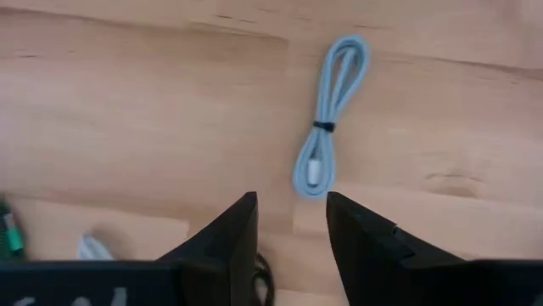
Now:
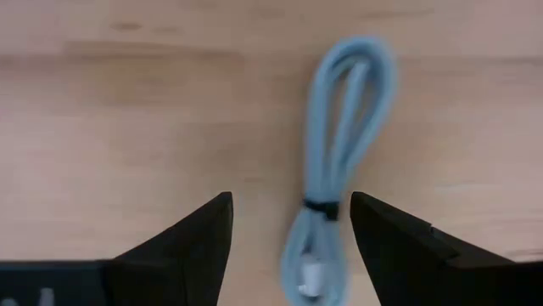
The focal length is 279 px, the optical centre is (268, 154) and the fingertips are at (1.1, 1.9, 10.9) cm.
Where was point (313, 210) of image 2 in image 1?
[319, 127]
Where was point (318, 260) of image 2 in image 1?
[318, 157]
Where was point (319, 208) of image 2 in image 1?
[322, 126]
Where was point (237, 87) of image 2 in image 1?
[281, 59]
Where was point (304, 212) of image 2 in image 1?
[313, 130]
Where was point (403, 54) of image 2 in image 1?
[375, 48]
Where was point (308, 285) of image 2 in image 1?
[311, 176]
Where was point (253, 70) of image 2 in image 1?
[291, 50]
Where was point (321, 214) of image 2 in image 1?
[323, 130]
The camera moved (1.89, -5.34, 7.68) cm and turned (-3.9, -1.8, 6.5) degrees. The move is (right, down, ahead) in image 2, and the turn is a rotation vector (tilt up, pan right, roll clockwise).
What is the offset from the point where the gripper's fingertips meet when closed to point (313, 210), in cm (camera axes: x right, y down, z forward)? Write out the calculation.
Same point in image 1: (319, 127)
Lens distortion: small
Without the rotation = (319, 127) rotated by (3.9, 1.8, -6.5) degrees = (324, 101)
Disparity in y = 101 - 210 = -109 px
Pixels from centre = 101 - 154 = -53 px
Depth = (focal length * move down - pixels from centre * move ahead) / disparity = (279 * (-5.34) - (-53) * 7.68) / (-109) = (-1489.86 - (-407.04)) / (-109) = -1082.82 / (-109) = 9.9 cm
Right of the camera = (x - centre x) * depth / focal length = (313 - 268) * 9.9 / 279 = 1.6 cm
Down from the camera = (y - centre y) * depth / focal length = (210 - 154) * 9.9 / 279 = 2.0 cm
Offset = (right, down, depth) - fingertips = (1.6, 2.0, 9.9) - (1.1, 1.9, 10.9) = (0.5, 0.1, -1.0) cm
Would closing now pinch that exact spot? yes
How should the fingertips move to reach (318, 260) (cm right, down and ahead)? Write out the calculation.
Same point in image 1: (318, 157)
Lens distortion: small
Without the rotation = (318, 157) rotated by (3.9, 1.8, -6.5) degrees = (326, 132)
Disparity in y = 132 - 260 = -128 px
Pixels from centre = 132 - 154 = -22 px
Depth = (focal length * move down - pixels from centre * move ahead) / disparity = (279 * (-5.34) - (-22) * 7.68) / (-128) = (-1489.86 - (-168.96)) / (-128) = -1320.9 / (-128) = 10.3 cm
Right of the camera = (x - centre x) * depth / focal length = (318 - 268) * 10.3 / 279 = 1.8 cm
Down from the camera = (y - centre y) * depth / focal length = (260 - 154) * 10.3 / 279 = 3.9 cm
Offset = (right, down, depth) - fingertips = (1.8, 3.9, 10.3) - (1.1, 1.9, 10.9) = (0.7, 2.0, -0.6) cm
Would closing now pinch that exact spot? maybe
